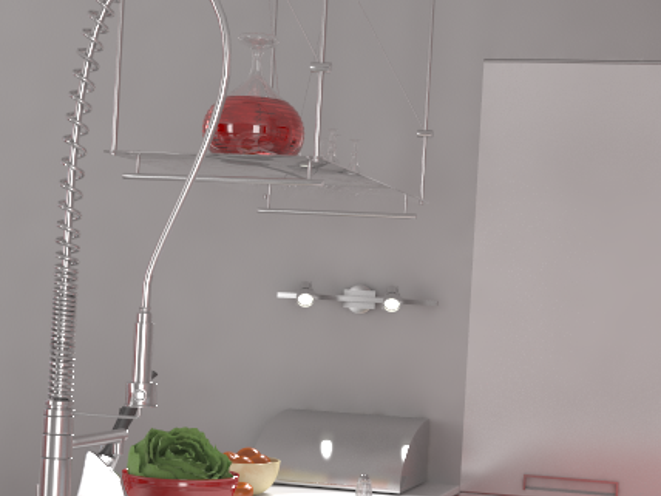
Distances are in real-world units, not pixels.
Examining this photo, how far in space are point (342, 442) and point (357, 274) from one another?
510 millimetres

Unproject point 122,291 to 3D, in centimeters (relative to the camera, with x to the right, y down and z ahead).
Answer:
(-59, 13, 399)

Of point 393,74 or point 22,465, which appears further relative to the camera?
point 22,465

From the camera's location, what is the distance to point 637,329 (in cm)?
355

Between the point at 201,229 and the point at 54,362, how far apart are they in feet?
6.81

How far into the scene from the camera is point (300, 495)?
3.32 metres

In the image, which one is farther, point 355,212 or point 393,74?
point 393,74

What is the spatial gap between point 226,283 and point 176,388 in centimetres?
33

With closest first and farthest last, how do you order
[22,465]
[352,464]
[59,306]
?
[59,306] → [352,464] → [22,465]

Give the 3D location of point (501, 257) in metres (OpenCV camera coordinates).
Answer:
(0.46, 0.02, 3.67)

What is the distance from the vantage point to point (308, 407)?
3.80 meters

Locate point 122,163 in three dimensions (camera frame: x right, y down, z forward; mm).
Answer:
(-592, -241, 4008)

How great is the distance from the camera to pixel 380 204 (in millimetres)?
3777

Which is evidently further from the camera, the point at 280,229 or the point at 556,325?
the point at 280,229

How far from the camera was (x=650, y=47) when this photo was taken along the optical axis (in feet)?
11.8

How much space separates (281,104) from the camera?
284 centimetres

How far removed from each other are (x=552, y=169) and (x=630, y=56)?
14.1 inches

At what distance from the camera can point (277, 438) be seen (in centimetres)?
356

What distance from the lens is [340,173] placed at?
2939 millimetres

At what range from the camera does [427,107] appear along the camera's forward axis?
3.56m

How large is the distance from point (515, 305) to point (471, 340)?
0.50ft

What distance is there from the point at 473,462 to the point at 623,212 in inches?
30.8

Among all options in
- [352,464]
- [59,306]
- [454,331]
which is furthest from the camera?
[454,331]
